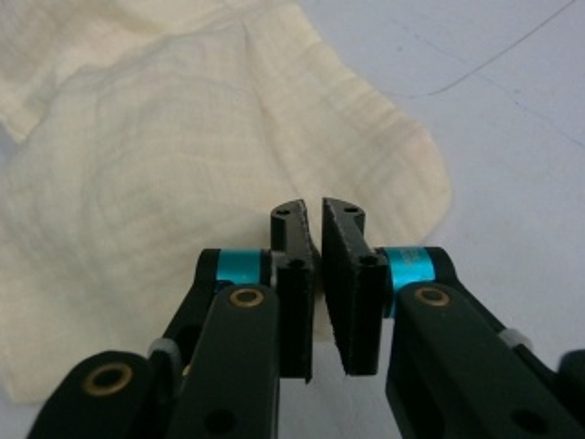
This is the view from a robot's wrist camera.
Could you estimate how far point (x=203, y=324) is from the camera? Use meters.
0.061 meters

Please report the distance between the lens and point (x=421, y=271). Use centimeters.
7.7 centimeters

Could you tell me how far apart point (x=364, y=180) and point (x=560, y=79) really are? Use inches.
3.5 inches

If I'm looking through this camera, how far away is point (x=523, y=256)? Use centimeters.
12.7 centimeters

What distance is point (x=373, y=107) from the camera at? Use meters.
0.158 meters

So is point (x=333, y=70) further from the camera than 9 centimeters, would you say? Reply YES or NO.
YES

